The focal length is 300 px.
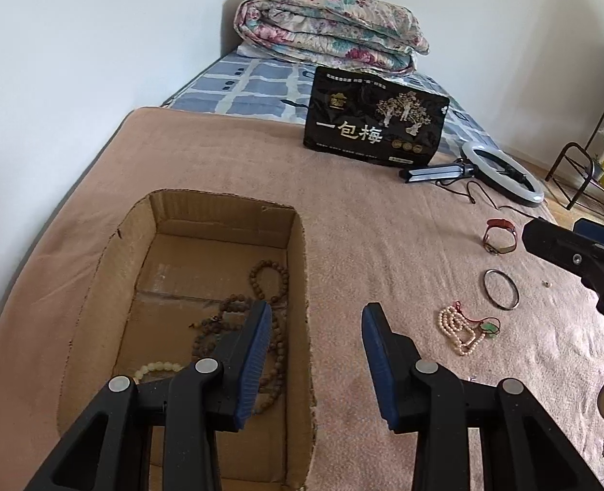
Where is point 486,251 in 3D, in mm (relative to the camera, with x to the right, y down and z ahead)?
(286, 12, 402)

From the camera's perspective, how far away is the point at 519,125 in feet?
4.928

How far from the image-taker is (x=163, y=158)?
42.0 centimetres

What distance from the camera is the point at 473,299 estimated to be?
0.334 meters

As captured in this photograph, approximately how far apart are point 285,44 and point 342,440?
1132 mm

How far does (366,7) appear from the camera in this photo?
79.2 centimetres

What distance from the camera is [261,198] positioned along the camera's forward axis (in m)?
0.395

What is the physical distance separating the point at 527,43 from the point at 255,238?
1991 mm

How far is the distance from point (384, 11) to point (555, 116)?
1602 mm

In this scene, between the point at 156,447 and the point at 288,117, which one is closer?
the point at 156,447

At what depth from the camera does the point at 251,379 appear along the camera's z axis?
82mm

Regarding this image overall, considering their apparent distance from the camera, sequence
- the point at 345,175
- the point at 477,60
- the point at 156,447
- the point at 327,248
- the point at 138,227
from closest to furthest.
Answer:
the point at 156,447, the point at 138,227, the point at 327,248, the point at 345,175, the point at 477,60

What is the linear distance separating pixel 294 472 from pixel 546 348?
1.197ft

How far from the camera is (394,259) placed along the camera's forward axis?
36.0 cm

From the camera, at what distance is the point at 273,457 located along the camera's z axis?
0.190m

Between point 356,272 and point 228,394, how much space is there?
0.279m

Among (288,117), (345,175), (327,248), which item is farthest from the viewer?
(288,117)

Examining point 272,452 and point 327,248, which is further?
point 327,248

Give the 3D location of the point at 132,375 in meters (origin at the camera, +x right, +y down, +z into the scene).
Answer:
(-0.147, 0.114, 0.210)

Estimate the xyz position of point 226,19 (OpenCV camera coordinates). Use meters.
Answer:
(-0.297, -0.850, 0.866)

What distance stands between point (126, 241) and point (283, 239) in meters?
0.165

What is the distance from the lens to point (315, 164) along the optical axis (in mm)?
471

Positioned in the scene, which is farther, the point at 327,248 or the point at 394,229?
the point at 394,229
